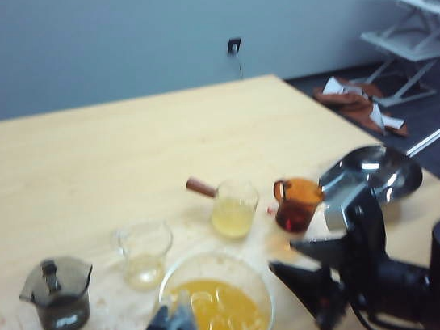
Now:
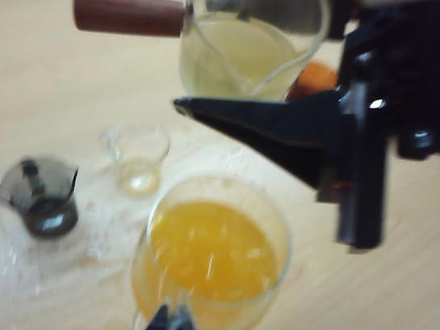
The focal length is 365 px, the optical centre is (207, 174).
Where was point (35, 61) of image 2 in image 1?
[53, 176]
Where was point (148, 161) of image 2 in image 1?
[154, 256]
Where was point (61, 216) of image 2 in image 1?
[75, 313]
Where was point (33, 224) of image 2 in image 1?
[49, 321]
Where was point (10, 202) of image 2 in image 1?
[31, 300]
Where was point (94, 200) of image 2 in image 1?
[103, 298]
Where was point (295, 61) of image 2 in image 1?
moved
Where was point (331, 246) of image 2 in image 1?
hidden
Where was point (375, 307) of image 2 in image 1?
out of view
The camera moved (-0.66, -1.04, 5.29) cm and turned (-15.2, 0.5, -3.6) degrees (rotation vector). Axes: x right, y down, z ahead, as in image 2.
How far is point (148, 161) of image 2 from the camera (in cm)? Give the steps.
In image 1: (154, 256)
Lens distortion: small
Corrected for the turn = (154, 256) rotated by (15.2, -0.5, 3.6) degrees = (150, 154)
Shift in y = 154 − 161 = -7 px, too small to triangulate
Estimated depth ≈ 42.4 cm
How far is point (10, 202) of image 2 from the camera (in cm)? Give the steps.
In image 1: (31, 300)
Lens distortion: small
Corrected for the turn = (31, 300) rotated by (15.2, -0.5, 3.6) degrees = (32, 188)
Shift in x = 32 − 10 = 22 px
Pixels from centre = 32 − 207 = -175 px
Depth = (focal length × move right − pixels from centre × move ahead) / shift = (365 × (-0.66) − (-175) × 5.29) / 22 = (-240.9 − (-925.75)) / 22 = 684.85 / 22 = 31.1 cm
